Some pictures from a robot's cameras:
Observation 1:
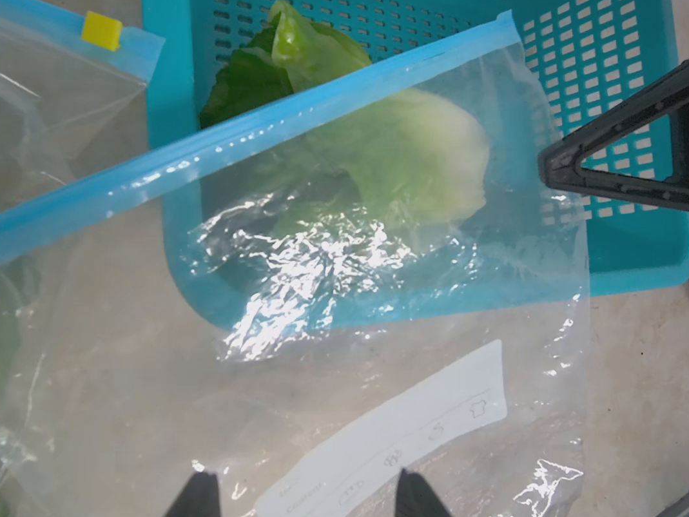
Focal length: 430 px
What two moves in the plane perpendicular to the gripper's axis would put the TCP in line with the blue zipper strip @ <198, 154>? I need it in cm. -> To point right at the blue zipper strip @ <198, 154>, I need to shift 3.0 centimetres to the left and 5.0 centimetres up.
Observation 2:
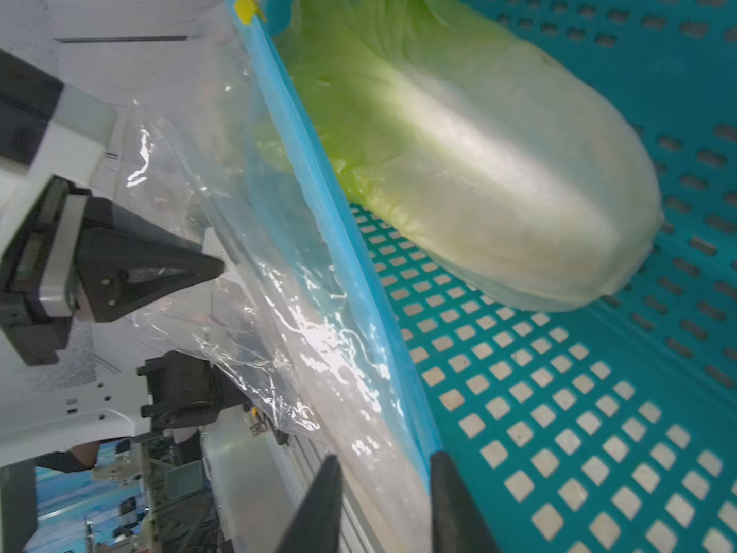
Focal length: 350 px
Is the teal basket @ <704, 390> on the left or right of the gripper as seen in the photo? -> Horizontally, the teal basket @ <704, 390> is offset from the gripper to the right.
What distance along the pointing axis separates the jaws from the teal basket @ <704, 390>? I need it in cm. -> Projected onto the approach axis, the distance from the fingertips to the teal basket @ <704, 390> comes to 3.7 centimetres.
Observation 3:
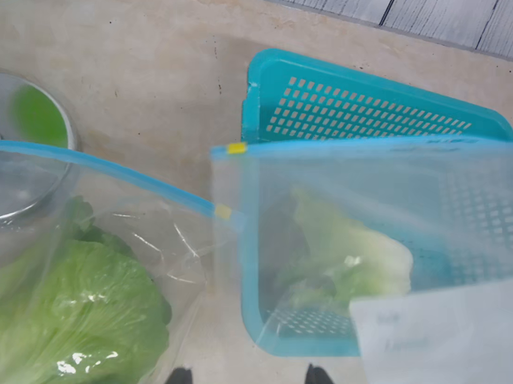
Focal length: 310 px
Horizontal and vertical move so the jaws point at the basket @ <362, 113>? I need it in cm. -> Aiming the tool tip at the basket @ <362, 113> without moving forward requires 13.9 centimetres to the right and 1.1 centimetres up.
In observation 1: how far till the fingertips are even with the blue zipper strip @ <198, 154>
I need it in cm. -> The axial distance from the jaws to the blue zipper strip @ <198, 154> is 7.0 centimetres.
